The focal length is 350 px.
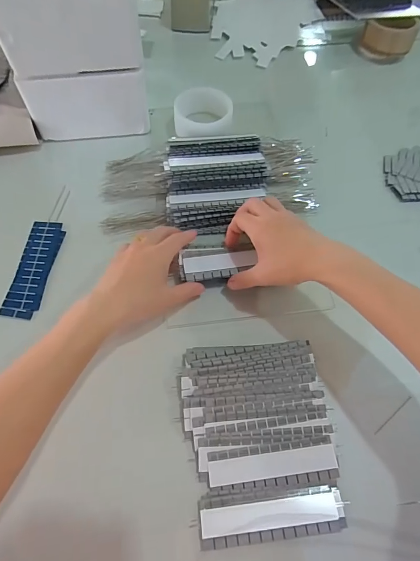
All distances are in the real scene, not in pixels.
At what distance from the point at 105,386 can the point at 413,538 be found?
0.33 m

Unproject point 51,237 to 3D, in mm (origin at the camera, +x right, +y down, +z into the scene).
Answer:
(-208, -56, 463)

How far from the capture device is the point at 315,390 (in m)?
0.38

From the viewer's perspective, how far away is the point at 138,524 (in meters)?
0.33

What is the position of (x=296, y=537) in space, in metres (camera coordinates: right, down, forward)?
(0.078, 0.232, 0.320)

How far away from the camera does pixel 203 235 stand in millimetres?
477

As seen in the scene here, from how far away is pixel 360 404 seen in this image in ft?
1.25

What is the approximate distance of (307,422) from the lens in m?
0.36

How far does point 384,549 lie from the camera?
324 mm

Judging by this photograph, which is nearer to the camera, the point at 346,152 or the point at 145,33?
the point at 346,152

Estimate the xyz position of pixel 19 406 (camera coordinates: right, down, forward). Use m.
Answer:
(-0.138, 0.092, 0.257)

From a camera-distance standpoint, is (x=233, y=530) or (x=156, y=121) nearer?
(x=233, y=530)

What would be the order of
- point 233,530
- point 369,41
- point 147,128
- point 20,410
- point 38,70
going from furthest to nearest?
point 369,41 > point 147,128 > point 38,70 > point 233,530 > point 20,410

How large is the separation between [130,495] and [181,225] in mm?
305

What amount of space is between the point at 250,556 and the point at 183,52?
76.7 centimetres

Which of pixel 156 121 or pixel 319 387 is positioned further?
pixel 156 121

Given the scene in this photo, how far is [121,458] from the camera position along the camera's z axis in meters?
0.35

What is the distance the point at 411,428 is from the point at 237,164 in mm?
368

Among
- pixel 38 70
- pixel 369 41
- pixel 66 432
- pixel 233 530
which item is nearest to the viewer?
pixel 233 530

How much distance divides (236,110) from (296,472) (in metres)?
0.55

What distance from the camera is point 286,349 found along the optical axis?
0.39 meters

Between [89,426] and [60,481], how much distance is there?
5.3cm

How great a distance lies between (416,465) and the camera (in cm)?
35.8
